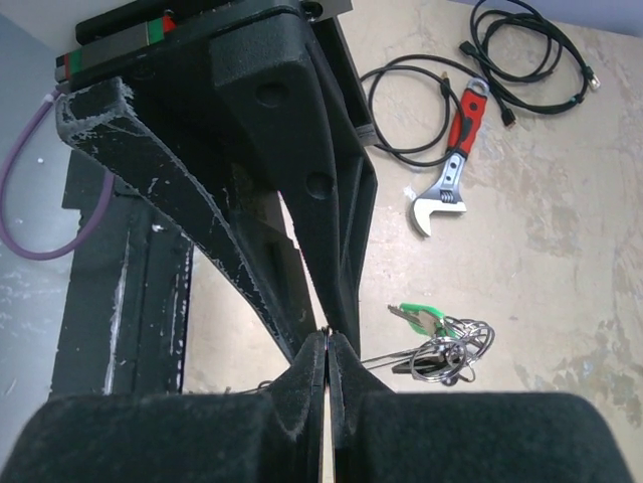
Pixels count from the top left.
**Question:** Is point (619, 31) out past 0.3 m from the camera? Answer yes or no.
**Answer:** Yes.

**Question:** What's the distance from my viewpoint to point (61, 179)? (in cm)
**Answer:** The depth is 45.3 cm.

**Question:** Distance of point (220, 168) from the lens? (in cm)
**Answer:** I'd estimate 13.5 cm.

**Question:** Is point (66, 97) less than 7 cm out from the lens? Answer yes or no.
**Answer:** No.

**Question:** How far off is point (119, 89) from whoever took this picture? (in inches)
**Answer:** The depth is 4.1 in.

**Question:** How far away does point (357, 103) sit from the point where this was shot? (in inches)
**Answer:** I'd estimate 6.5 in.

